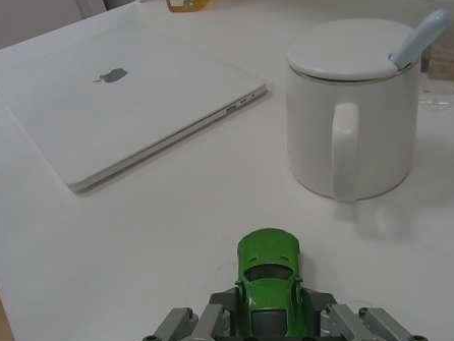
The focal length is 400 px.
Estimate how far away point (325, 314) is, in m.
0.166
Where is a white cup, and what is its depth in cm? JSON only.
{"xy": [351, 103], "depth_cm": 22.8}
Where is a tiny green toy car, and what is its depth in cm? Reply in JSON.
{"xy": [270, 279], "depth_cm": 20.7}
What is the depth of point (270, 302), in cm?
19.6
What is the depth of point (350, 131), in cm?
21.7
